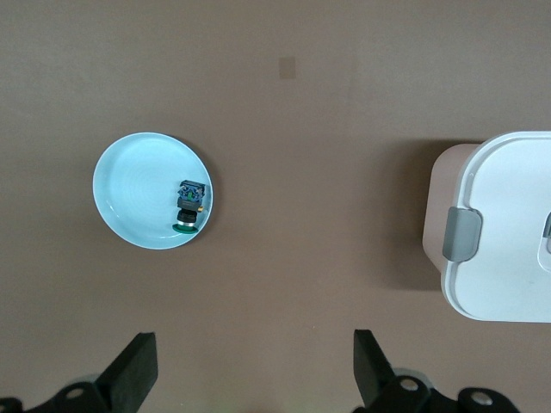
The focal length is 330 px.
[request] A hand reaching in from which edge of the photo is less likely to knock the light blue plate at pixel x=129, y=202, right or left?
[reply] Right
[request] From which side should air be blown at the light blue plate at pixel x=129, y=202 to move it toward the photo's middle, left or right?
[reply] Left
